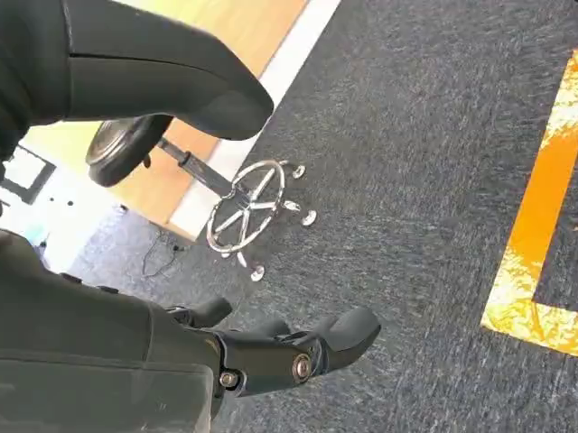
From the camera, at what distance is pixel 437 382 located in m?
0.617

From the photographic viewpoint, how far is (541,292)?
0.585 m

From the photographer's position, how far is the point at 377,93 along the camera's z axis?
1061 millimetres

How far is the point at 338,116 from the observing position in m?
1.131

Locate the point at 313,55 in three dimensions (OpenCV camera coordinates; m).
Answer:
(0.088, -0.580, 1.411)

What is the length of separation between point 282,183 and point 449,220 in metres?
0.459

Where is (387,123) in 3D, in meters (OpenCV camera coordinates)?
(0.244, -0.231, 0.980)

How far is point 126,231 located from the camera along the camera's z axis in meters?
1.967

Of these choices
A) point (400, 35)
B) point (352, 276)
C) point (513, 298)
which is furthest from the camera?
point (400, 35)

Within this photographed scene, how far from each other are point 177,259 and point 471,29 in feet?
3.662

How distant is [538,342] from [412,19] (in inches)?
36.57

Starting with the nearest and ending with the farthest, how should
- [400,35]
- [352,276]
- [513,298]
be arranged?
1. [513,298]
2. [352,276]
3. [400,35]

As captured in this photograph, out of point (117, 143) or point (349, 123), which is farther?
point (349, 123)

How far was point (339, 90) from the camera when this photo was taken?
3.903ft

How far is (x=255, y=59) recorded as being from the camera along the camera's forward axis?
144.2 centimetres

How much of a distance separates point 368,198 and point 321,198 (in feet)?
0.479

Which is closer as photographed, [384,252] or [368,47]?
[384,252]

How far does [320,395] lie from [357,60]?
95.0 cm

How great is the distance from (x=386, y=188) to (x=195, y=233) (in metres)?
0.775

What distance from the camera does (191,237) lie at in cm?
140.1

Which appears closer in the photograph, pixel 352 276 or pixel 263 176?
pixel 352 276

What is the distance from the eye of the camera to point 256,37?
1.423 metres

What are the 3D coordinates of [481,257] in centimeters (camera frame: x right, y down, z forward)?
(32.2, 6.9, 66.7)
